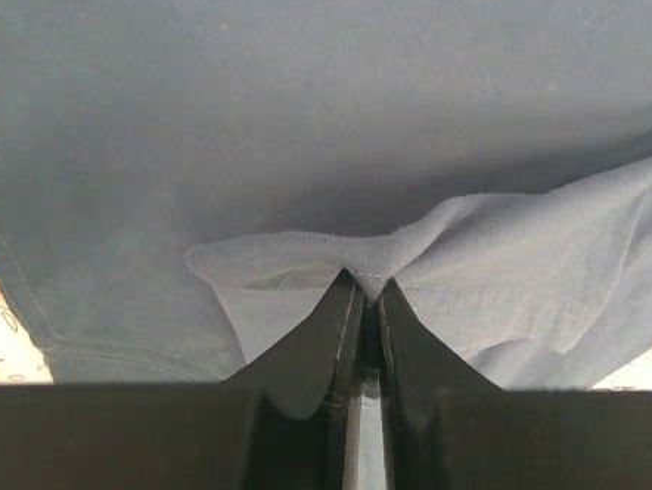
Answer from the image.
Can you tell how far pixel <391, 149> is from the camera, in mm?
about 232 mm
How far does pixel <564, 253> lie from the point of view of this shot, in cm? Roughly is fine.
about 24 cm
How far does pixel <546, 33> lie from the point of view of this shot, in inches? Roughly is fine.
about 9 in
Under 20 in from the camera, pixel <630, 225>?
yep
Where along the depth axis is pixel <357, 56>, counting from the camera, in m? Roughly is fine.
about 0.21 m
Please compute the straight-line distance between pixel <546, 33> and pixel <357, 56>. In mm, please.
about 78 mm
